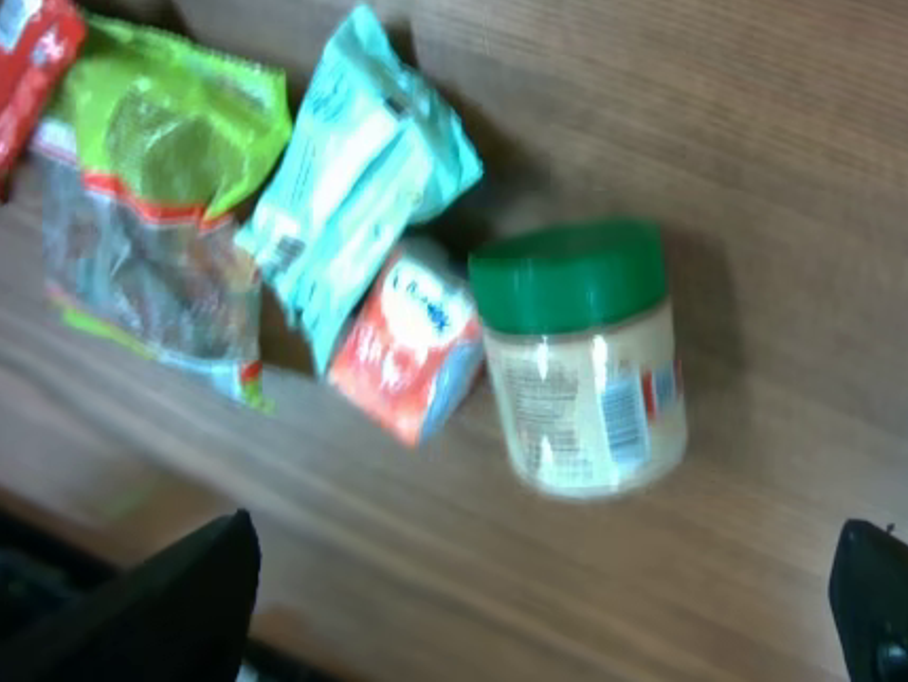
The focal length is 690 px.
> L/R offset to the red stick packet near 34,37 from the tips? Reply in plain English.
The side-to-side move that centers the gripper on the red stick packet near 34,37 is 0.197 metres to the left.
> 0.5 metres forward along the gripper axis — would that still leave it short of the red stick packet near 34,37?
No
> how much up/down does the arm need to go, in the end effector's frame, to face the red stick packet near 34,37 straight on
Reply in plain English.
The vertical component of the red stick packet near 34,37's offset from the gripper axis, in the wrist image, is 0.054 metres up.
